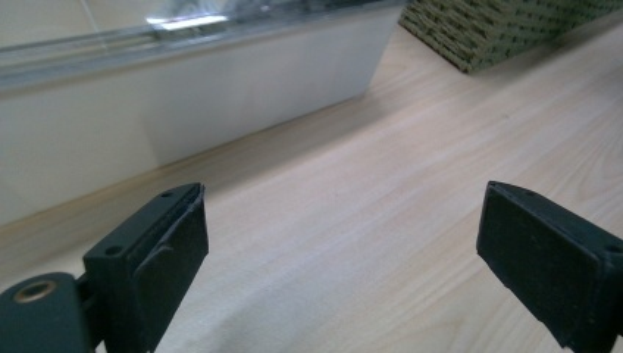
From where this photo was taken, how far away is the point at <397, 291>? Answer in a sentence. In camera coordinates, the point at <397, 291> has a depth of 160 millimetres.
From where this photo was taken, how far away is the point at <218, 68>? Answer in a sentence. In camera coordinates, the point at <218, 68> has a depth of 146 millimetres.
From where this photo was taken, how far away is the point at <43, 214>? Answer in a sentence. In camera coordinates, the point at <43, 214> has a depth of 155 millimetres.
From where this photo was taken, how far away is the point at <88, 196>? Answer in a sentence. In camera coordinates, the point at <88, 196> has a depth of 163 millimetres.
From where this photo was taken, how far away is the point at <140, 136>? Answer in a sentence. In camera coordinates, the point at <140, 136> has a depth of 152 millimetres.
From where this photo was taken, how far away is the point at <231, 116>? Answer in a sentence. In camera coordinates, the point at <231, 116> has a depth of 178 millimetres.
